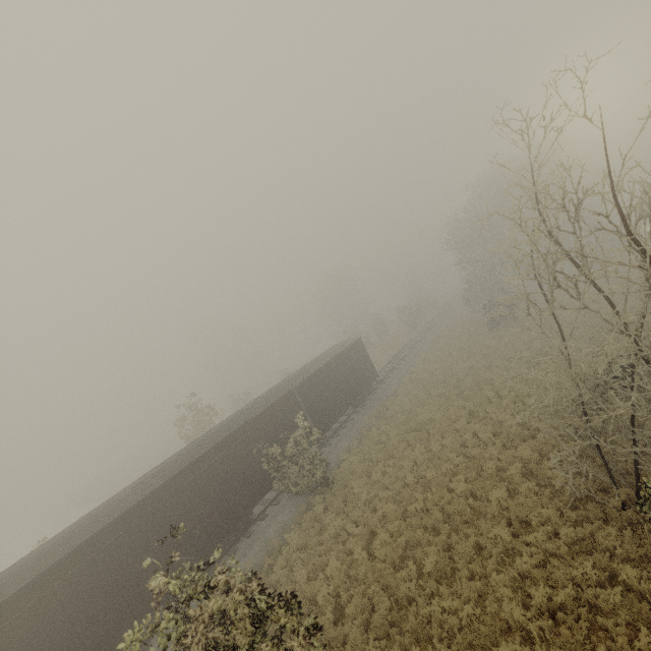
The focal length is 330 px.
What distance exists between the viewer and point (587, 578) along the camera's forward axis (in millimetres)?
7996

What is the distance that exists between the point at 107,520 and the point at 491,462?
1454cm

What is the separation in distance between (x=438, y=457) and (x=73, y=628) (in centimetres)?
1479

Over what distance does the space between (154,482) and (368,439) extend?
1201 cm

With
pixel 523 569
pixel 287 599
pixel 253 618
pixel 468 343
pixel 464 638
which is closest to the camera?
pixel 253 618

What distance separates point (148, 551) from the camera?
12.0 m

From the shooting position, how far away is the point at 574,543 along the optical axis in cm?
923

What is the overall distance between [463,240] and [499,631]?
108 ft

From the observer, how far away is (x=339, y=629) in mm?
9445

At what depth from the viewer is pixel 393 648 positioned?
8.54 m

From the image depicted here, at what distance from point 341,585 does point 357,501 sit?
3994 mm

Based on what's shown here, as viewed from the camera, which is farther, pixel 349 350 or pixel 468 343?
pixel 468 343

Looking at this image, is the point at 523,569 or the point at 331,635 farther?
the point at 331,635

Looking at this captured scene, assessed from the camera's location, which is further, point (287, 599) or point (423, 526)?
point (423, 526)

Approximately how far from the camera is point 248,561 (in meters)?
14.1

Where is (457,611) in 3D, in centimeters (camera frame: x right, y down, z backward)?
(350, 761, -865)

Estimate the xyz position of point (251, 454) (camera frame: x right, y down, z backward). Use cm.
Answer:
(-372, 649, -1641)

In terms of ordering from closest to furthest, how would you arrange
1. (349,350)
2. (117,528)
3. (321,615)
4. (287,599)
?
(287,599) → (321,615) → (117,528) → (349,350)

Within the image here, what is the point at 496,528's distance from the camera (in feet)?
34.2
